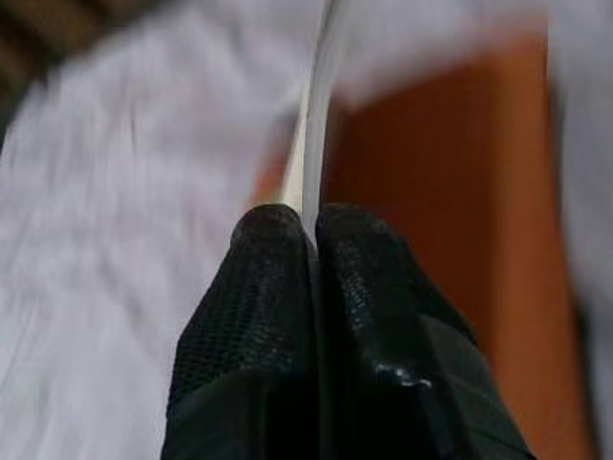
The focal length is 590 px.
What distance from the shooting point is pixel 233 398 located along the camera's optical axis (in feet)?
0.212

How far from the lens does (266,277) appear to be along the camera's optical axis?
0.071 meters

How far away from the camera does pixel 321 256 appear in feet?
0.269

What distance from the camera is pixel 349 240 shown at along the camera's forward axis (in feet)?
0.258

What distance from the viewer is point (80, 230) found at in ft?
2.306

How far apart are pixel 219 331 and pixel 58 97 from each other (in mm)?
1051

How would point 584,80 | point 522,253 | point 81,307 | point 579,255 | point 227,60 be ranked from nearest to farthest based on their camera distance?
1. point 522,253
2. point 579,255
3. point 584,80
4. point 81,307
5. point 227,60

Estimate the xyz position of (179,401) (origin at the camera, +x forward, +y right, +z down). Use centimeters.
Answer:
(6.6, -1.4, 1.9)

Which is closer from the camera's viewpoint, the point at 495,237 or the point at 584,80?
the point at 495,237

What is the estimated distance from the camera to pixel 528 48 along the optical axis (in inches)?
13.26

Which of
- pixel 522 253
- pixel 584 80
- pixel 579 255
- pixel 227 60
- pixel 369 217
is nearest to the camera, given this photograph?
pixel 369 217

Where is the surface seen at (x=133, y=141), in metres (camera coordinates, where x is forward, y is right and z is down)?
(0.736, -0.222, -0.114)

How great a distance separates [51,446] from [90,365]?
0.240ft

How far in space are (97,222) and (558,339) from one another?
571mm

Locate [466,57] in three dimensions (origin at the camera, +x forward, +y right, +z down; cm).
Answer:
(33.7, 9.2, -10.0)

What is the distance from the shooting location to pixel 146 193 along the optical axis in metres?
0.646

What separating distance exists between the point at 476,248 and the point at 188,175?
1.346ft

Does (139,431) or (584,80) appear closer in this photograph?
(584,80)

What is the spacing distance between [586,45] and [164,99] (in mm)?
516

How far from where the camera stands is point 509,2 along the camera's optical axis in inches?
17.79

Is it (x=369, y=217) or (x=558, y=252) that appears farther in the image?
(x=558, y=252)

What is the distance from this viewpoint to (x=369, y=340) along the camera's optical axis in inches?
2.58

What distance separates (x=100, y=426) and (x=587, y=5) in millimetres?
488
